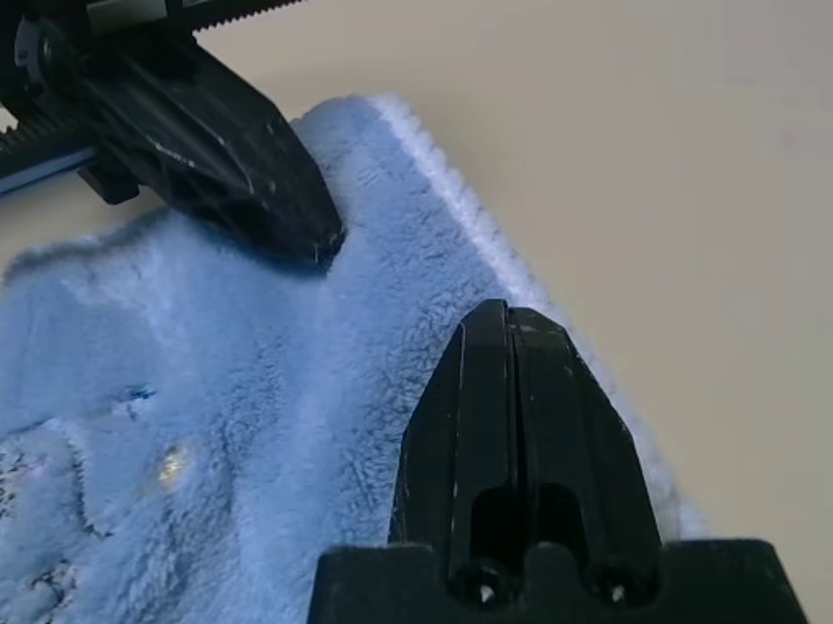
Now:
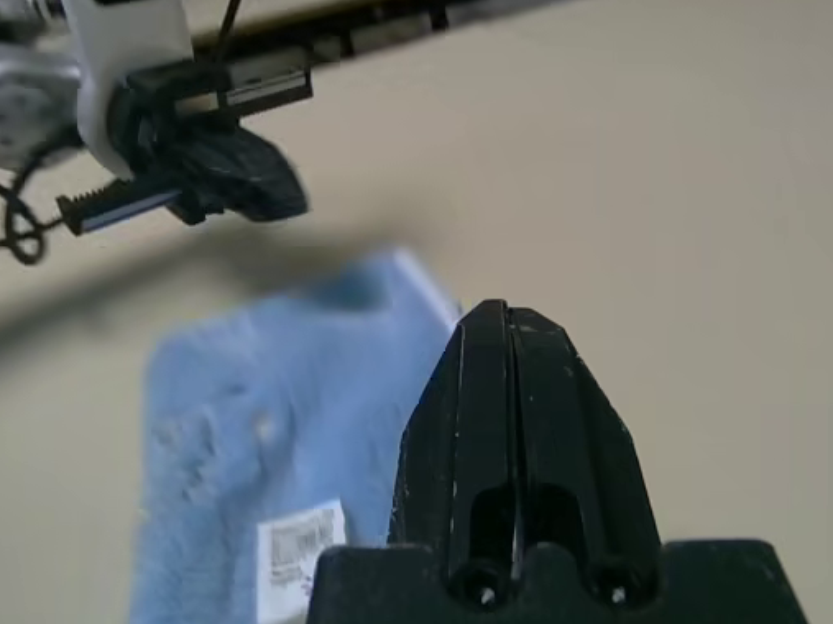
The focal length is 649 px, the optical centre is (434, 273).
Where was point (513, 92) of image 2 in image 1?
out of view
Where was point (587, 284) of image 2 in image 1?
[674, 243]
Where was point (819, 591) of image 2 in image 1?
out of view
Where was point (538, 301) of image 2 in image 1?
[609, 263]
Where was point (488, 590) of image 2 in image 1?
on the gripper
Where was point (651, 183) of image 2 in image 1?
[734, 100]
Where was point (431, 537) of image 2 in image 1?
on the gripper
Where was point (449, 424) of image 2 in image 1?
on the gripper
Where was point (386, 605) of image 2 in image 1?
on the gripper
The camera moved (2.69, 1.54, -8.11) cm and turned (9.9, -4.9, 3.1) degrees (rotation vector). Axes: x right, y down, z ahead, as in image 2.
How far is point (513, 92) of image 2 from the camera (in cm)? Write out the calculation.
Same point in image 1: out of view, so can't triangulate
Depth ≈ 49.2 cm
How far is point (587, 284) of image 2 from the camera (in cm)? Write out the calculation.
Same point in image 1: (674, 243)
Lens distortion: small
Corrected for the turn = (674, 243) rotated by (-9.9, 4.9, -3.1) degrees = (742, 341)
Shift in x = 742 - 587 = 155 px
Pixels from centre = 742 - 434 = 308 px
Depth = (focal length · move right - pixels from centre · move ahead) / shift = (649 · 2.69 - 308 · (-8.11)) / 155 = (1745.81 - (-2497.88)) / 155 = 4243.69 / 155 = 27.4 cm
